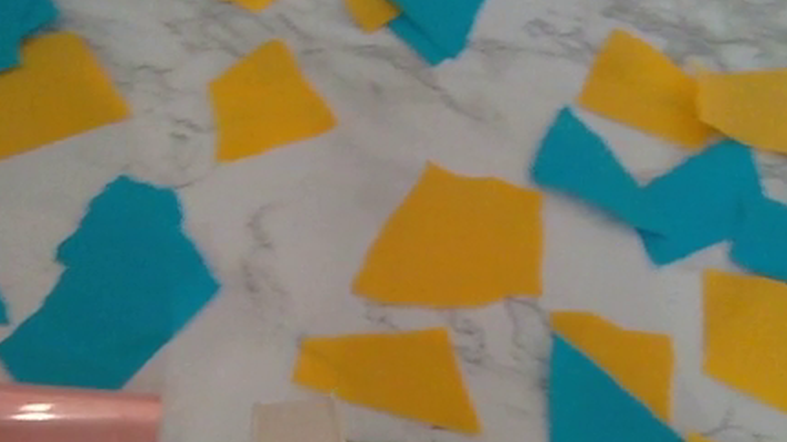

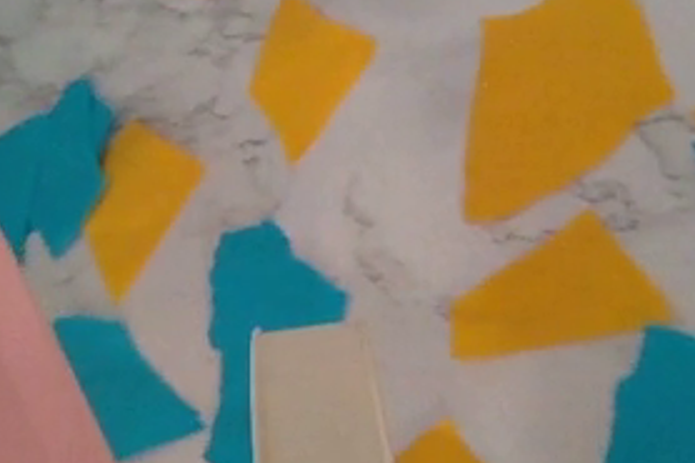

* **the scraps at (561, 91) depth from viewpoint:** 11.9in
